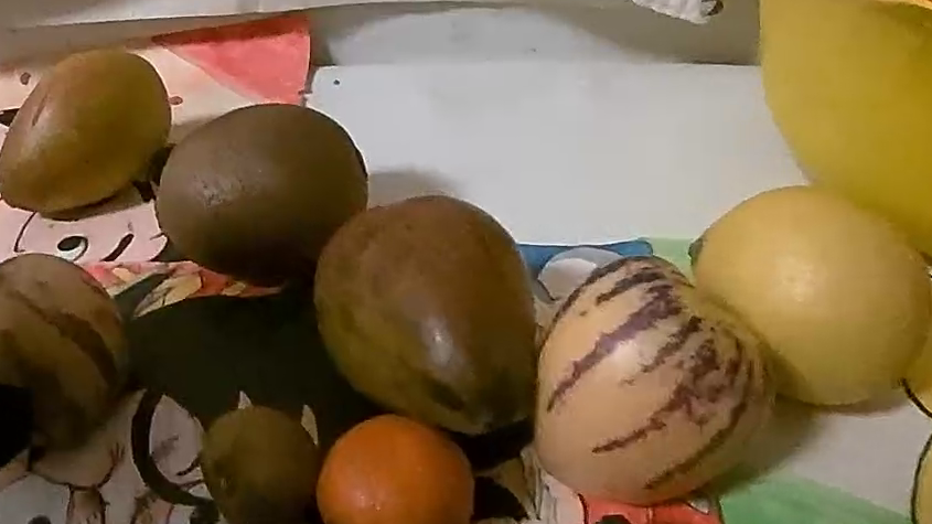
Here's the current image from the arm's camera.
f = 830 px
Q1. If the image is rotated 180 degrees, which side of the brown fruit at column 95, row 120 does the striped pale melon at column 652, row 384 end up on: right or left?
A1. left

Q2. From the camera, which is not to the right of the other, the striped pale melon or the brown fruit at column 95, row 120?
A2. the brown fruit

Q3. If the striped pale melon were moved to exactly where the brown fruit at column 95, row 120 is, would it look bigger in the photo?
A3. no

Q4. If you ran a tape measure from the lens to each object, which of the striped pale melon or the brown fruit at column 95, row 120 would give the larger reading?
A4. the brown fruit

